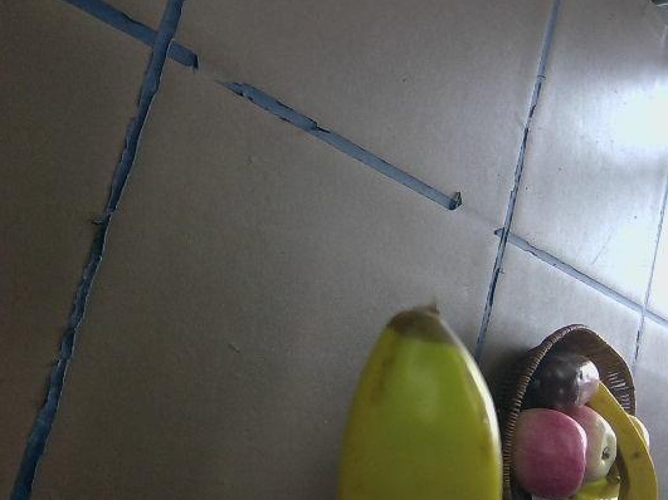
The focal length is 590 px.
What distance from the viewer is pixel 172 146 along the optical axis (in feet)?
1.15

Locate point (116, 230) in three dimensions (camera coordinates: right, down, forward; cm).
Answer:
(-12.4, -1.1, 33.0)

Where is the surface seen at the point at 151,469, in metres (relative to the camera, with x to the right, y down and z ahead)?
(-0.112, 0.135, 0.356)

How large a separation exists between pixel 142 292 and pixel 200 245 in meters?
0.05

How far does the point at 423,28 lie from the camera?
49.4 centimetres

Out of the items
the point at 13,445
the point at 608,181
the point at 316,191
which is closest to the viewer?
the point at 13,445

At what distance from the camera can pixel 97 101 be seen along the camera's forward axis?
317mm

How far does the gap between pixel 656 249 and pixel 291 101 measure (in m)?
0.71

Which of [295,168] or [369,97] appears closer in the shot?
[295,168]

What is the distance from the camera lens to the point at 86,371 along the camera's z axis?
0.32 metres

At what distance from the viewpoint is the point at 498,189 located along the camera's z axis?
23.23 inches

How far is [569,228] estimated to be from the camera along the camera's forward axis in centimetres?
69.4

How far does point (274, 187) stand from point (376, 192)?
102 mm

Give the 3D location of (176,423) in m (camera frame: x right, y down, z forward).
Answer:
(-0.099, 0.110, 0.366)

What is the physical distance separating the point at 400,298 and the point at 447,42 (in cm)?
22.9

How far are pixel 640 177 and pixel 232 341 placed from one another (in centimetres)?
67.9

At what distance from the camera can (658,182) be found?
874 millimetres

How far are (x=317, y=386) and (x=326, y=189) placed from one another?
14.9cm

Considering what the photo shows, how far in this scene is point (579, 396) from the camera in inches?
23.75

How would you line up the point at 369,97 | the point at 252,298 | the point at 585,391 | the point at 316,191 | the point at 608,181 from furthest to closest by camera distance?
the point at 608,181, the point at 585,391, the point at 369,97, the point at 316,191, the point at 252,298

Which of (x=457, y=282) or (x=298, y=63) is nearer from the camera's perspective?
(x=298, y=63)

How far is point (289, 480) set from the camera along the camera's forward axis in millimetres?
432

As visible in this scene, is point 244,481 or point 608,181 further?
point 608,181
